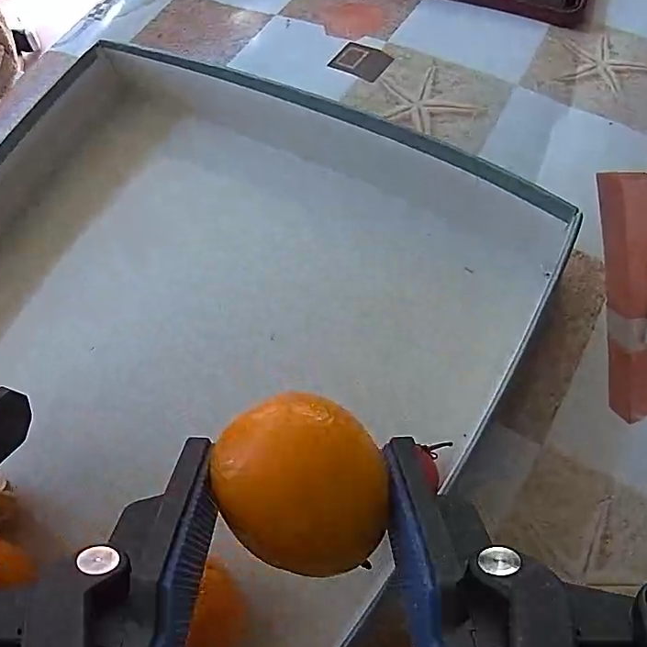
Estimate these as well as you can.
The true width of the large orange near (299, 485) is 1.3 inches.
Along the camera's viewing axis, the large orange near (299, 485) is 4.0 inches out.
